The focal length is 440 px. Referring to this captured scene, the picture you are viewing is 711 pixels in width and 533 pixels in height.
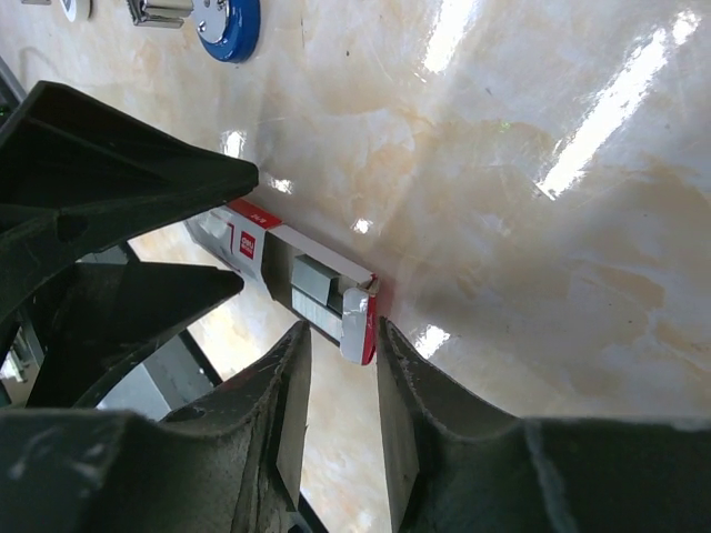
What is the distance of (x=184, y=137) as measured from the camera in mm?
229

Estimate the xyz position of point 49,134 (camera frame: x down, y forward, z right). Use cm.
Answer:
(-4.4, 14.0, -9.9)

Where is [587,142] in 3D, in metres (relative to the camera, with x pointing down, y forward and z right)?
(-0.028, 0.096, 0.052)

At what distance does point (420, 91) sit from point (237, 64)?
0.093m

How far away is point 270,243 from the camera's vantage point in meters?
0.177

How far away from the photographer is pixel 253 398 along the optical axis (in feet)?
0.269

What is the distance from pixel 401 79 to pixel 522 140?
0.132 feet

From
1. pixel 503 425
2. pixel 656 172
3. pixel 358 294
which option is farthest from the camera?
pixel 358 294

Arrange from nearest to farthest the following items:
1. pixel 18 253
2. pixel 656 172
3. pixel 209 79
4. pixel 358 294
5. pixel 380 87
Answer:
pixel 656 172 → pixel 18 253 → pixel 380 87 → pixel 358 294 → pixel 209 79

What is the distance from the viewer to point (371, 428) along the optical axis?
0.196m

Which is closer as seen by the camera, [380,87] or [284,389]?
[284,389]

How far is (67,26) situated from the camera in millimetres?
298

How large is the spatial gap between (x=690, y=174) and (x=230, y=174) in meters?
0.145

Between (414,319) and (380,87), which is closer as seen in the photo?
(380,87)

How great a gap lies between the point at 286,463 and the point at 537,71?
0.101 m

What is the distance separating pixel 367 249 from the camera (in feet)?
0.520

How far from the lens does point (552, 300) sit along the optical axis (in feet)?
0.375

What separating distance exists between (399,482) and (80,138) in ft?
0.477

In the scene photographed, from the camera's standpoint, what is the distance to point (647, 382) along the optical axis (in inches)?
4.10

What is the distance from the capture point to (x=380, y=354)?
12.7 cm

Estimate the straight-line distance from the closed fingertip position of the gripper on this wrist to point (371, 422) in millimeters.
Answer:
67

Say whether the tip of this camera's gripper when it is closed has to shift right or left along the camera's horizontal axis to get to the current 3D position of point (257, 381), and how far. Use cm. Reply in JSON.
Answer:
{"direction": "left", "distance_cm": 1.7}

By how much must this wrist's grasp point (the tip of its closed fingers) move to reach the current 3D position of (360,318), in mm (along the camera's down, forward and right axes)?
(-3, 7, 6)

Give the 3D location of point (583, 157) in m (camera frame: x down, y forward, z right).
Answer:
(-0.026, 0.098, 0.052)

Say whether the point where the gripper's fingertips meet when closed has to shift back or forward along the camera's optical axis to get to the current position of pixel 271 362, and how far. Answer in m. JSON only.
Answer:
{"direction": "back", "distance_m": 0.047}
